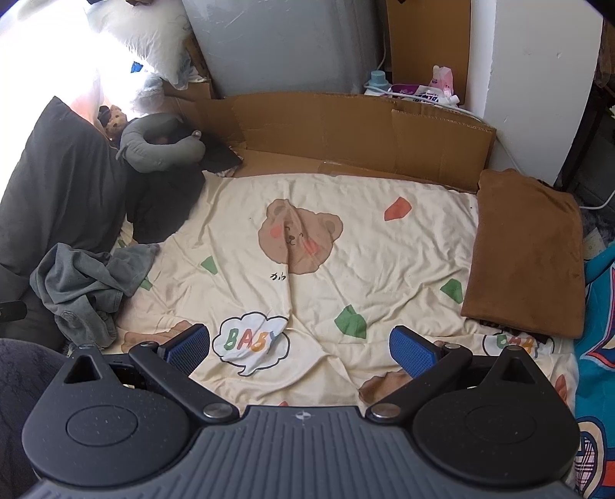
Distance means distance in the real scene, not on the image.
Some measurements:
[INFO] distance between the point at [477, 165] and the point at [452, 244]: 20.5 centimetres
[INFO] camera range to the point at [162, 84]: 71.9 centimetres
[INFO] spatial distance the point at [96, 328] to the point at [254, 373]: 41.8 centimetres
[INFO] depth at the point at [452, 244]: 57.2 centimetres
[INFO] viewer distance to the point at [108, 115]: 70.9 centimetres
[INFO] direct distance the point at [503, 117]–the point at [162, 84]: 97.1 centimetres
[INFO] far object the point at [503, 117] vs the point at [96, 328]: The point at [96, 328]
[INFO] the point at [254, 373] camera depth: 50.9 centimetres
